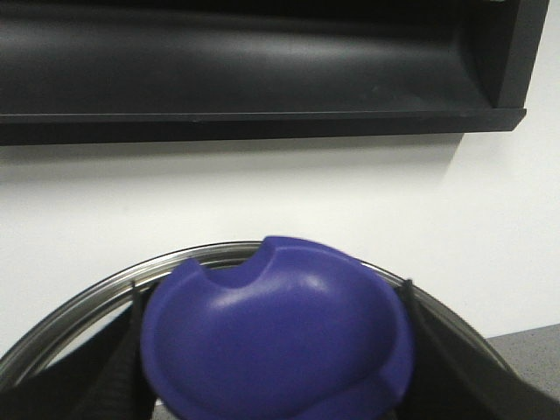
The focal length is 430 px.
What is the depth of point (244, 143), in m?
0.411
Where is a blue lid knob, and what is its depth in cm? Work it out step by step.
Pixel: (294, 334)
Endpoints: (143, 328), (410, 328)
Size in the image = 410 - 143 = 267 px
Actual size ≈ 5.6 cm
Depth = focal length × actual size / size in the image = 430 × 5.6 / 267 = 9.0 cm
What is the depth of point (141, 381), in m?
0.088
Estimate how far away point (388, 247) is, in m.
0.499
